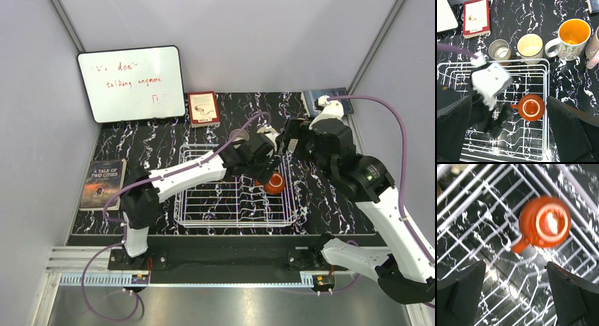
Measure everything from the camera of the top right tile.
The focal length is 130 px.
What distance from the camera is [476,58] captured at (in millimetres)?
215

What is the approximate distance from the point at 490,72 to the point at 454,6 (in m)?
0.692

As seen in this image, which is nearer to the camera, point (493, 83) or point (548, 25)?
point (493, 83)

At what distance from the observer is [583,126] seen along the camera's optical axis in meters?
0.077

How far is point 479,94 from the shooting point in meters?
0.227

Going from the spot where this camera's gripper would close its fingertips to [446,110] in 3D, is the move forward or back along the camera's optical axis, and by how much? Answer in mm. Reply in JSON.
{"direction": "back", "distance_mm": 51}

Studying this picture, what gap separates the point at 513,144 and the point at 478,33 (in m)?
0.488

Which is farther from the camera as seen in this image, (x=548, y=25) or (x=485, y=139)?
(x=548, y=25)

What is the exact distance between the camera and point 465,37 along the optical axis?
0.603 metres

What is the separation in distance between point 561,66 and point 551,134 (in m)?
0.241

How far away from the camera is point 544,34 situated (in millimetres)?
539

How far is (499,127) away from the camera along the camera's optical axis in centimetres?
25.7

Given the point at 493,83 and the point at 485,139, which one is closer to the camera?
the point at 493,83

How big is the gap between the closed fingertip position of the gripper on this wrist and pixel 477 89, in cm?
9.1

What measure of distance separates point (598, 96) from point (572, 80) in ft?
0.310

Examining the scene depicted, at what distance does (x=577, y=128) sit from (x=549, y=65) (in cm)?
43.7

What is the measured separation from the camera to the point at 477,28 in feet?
1.955

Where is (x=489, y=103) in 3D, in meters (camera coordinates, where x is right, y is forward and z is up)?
(-0.048, 0.219, -0.038)

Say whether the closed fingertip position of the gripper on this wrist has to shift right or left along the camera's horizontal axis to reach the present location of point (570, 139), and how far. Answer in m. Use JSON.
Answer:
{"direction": "right", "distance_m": 0.047}

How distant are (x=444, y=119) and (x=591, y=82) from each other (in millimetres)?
477

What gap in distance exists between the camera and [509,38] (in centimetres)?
56.7

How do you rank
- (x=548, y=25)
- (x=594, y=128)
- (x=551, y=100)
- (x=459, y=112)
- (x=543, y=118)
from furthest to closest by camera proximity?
1. (x=548, y=25)
2. (x=543, y=118)
3. (x=551, y=100)
4. (x=459, y=112)
5. (x=594, y=128)

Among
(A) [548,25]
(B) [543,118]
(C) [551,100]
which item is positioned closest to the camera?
(C) [551,100]

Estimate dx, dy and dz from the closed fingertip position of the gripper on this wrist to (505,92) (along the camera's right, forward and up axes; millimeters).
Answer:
(-38, 362, -24)

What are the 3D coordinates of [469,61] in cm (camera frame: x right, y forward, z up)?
(-21.9, 58.0, 8.7)

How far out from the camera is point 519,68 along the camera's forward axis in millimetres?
523

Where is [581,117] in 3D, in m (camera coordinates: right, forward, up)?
(0.042, 0.088, -0.024)
